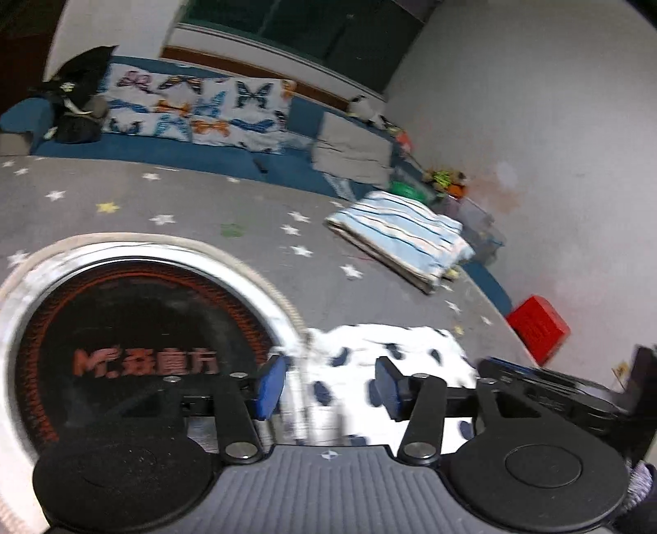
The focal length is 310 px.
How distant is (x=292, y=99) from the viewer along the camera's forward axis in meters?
1.653

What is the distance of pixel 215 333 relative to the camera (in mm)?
239

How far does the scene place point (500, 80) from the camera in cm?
157.0

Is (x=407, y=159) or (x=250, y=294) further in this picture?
(x=407, y=159)

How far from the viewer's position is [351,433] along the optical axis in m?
0.170

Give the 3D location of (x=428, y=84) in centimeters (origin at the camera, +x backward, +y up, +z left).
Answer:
(-212.5, 175.4, -84.1)

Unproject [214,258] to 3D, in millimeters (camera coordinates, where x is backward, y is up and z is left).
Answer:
(-303, 31, 122)

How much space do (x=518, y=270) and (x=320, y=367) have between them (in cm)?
181.1

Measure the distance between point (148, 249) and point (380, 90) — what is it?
3058mm

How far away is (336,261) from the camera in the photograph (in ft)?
1.326

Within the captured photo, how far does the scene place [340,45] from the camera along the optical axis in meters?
2.096

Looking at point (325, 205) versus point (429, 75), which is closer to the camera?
point (325, 205)

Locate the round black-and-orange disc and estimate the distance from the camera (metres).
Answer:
(123, 353), 0.183 metres

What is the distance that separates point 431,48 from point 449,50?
0.778ft

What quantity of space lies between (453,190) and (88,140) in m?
2.123

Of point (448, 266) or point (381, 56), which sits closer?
point (448, 266)

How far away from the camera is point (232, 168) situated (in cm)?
127.9

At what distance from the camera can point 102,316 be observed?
19.3 cm
